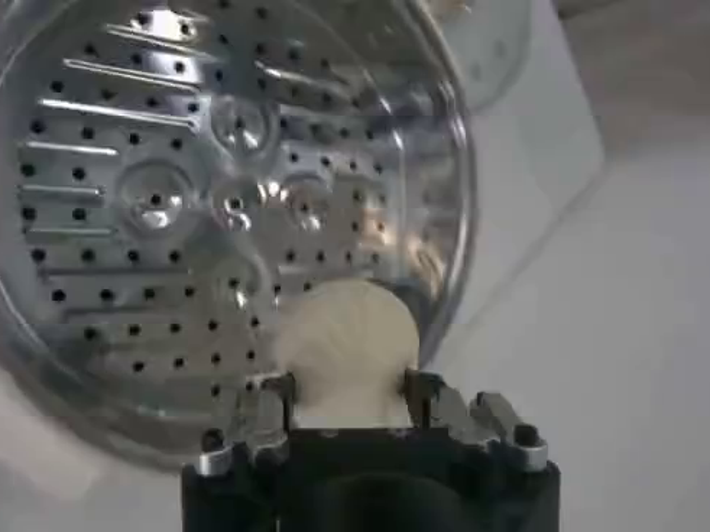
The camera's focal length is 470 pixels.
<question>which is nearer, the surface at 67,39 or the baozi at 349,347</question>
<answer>The baozi at 349,347 is closest.</answer>
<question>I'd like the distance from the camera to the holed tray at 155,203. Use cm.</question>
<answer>That's 27.8cm.</answer>
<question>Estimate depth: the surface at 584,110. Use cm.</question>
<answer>Depth: 74.8cm.</answer>
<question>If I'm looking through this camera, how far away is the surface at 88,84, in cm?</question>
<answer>About 25.5cm.</answer>
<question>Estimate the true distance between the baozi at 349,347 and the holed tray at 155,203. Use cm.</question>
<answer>That's roughly 16.4cm.</answer>
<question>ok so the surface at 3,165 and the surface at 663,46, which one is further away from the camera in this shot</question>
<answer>The farther one is the surface at 663,46.</answer>
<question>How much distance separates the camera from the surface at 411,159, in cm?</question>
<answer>The camera is 35.4cm from the surface at 411,159.</answer>
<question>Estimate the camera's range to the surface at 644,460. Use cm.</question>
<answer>That's 39.9cm.</answer>
